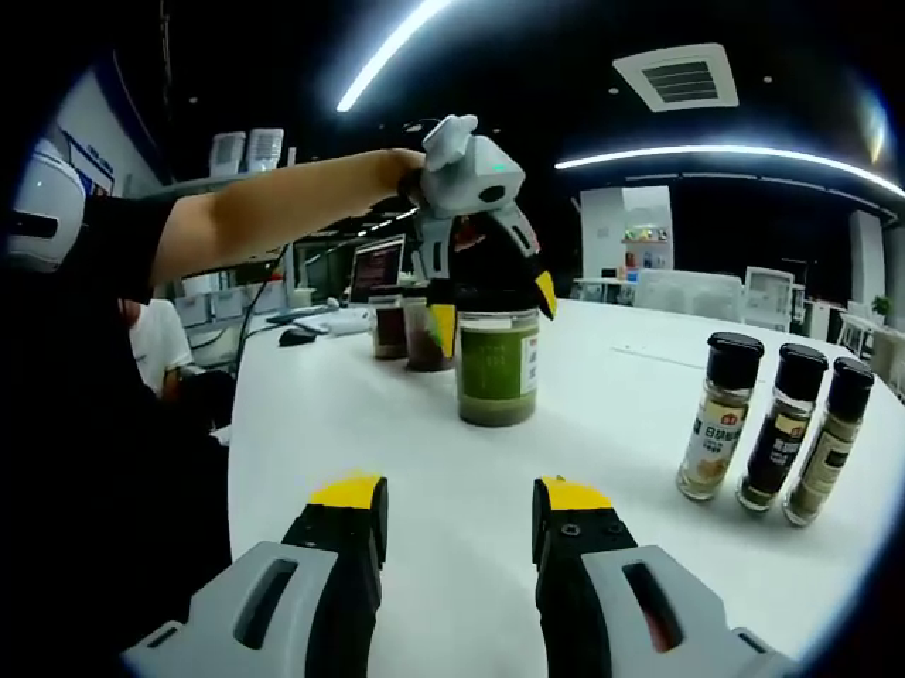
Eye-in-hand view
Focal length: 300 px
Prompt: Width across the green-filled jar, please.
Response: 71 mm

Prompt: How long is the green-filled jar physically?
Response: 119 mm

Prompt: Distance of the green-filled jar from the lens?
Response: 248 mm

